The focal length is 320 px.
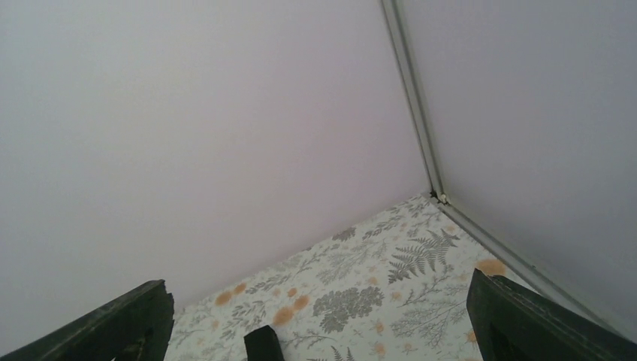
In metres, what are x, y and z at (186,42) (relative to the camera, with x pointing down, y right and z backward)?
(-0.235, -0.223, -0.535)

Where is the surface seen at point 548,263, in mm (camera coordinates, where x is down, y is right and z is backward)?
(118, 338, -471)

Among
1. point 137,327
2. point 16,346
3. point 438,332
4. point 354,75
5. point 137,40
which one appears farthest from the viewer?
point 16,346

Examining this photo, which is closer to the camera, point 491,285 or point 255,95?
point 491,285

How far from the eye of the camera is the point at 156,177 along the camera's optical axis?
2.002ft

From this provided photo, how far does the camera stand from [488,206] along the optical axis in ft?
1.893

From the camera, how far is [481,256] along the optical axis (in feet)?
1.771

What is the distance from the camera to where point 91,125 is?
551 mm

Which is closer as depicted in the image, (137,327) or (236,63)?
(137,327)

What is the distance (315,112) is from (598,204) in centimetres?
45.4

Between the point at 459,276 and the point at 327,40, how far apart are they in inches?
18.48

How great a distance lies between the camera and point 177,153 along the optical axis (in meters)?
0.602

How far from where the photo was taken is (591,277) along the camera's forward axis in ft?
1.330

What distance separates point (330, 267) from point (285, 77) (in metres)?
0.383

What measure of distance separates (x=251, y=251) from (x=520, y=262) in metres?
0.518

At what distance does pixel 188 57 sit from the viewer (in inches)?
21.44

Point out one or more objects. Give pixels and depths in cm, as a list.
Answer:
- black bar (263, 342): 51.9 cm

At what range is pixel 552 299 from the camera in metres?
0.439
